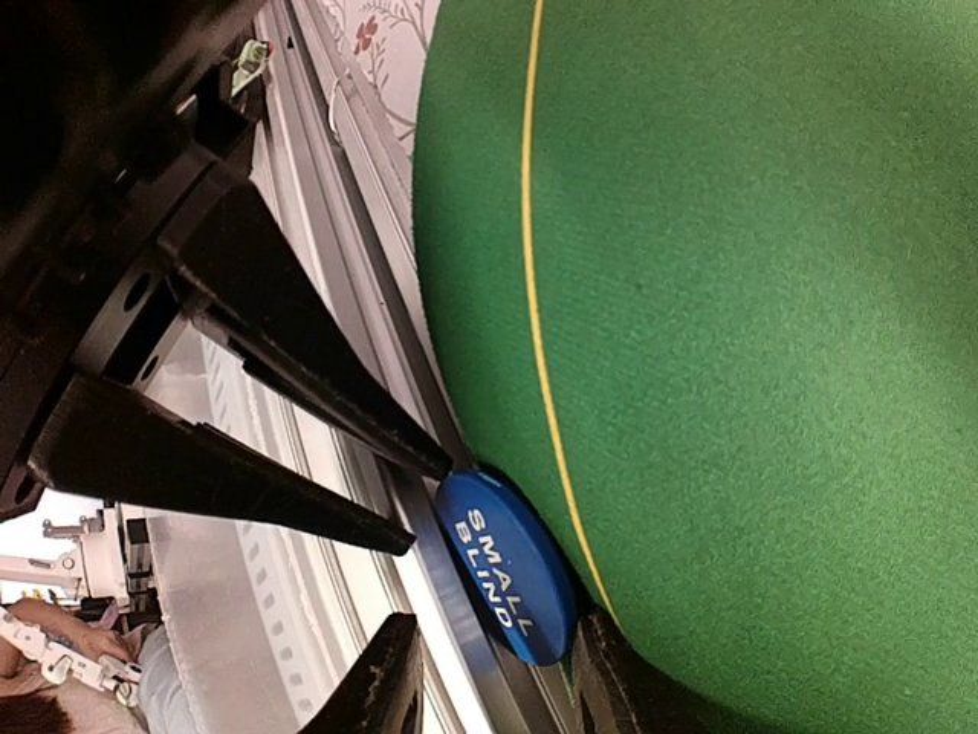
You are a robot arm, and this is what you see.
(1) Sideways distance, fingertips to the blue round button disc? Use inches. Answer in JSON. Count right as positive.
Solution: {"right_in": 0.1}
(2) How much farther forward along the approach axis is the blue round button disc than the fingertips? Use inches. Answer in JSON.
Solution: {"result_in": 0.3}
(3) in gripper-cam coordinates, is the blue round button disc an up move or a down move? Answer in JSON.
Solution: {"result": "up"}
